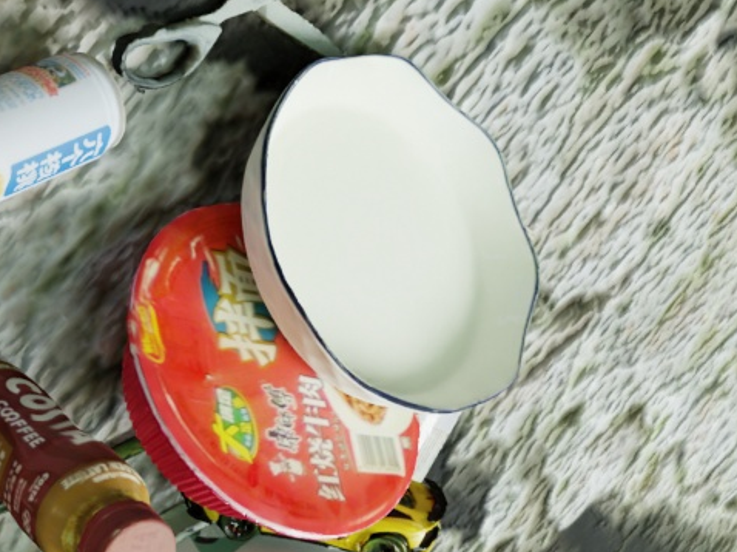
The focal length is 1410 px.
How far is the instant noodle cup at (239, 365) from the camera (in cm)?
76.5
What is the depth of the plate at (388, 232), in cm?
77.7
